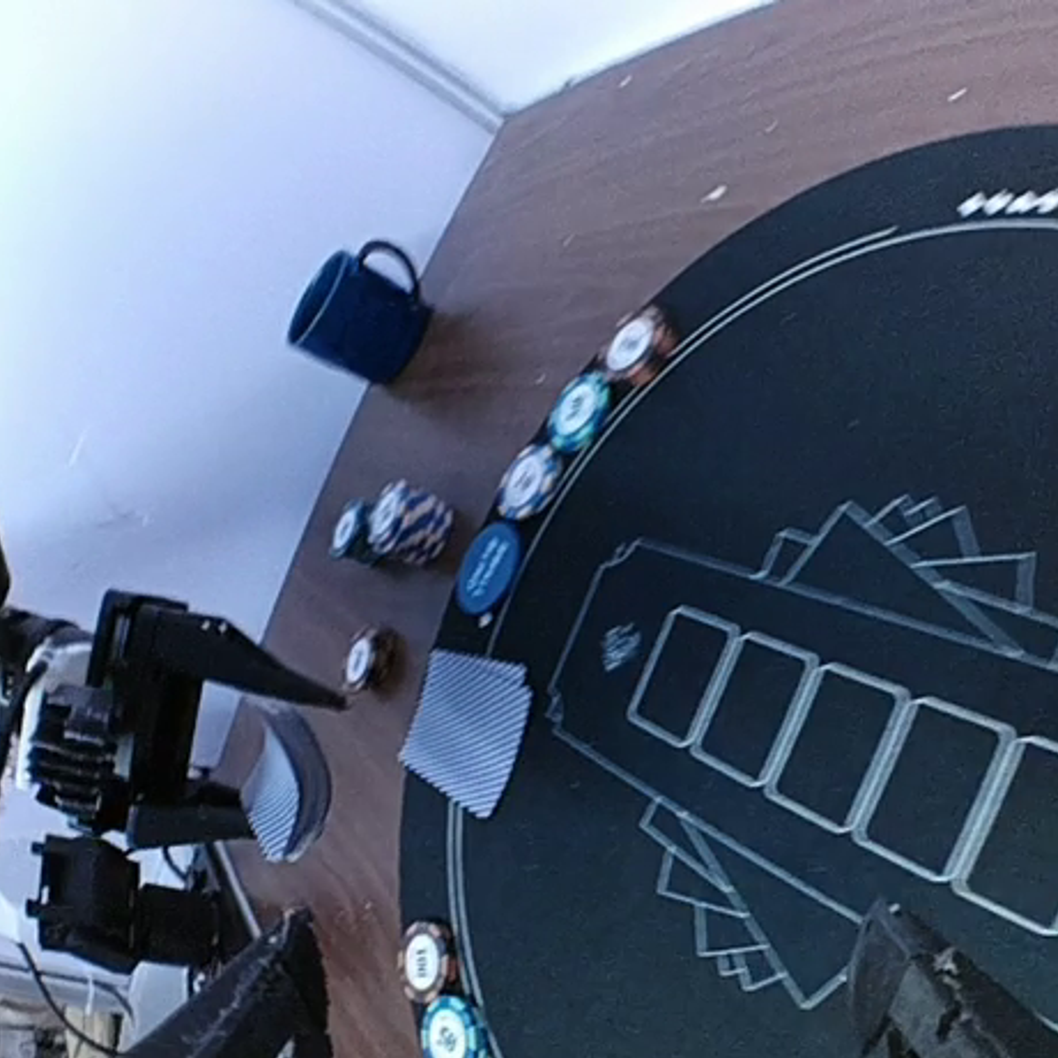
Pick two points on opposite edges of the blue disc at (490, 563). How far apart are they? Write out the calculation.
Physical size ≈ 5.0 cm
Edges: (466, 613), (510, 524)
Size in the image = √((510 − 466)² + (613 − 524)²) = 99 px
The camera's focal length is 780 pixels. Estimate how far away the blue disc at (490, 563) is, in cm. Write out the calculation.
Depth = focal length × physical size ÷ size in the image = 780 × 5.0 ÷ 99 = 39.4 cm
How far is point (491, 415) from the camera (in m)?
0.463
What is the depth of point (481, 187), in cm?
63.7
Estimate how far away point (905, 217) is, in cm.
27.2
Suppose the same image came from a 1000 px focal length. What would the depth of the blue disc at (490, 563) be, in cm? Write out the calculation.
Depth = focal length × physical size ÷ size in the image = 1000 × 5.0 ÷ 99 = 50.5 cm
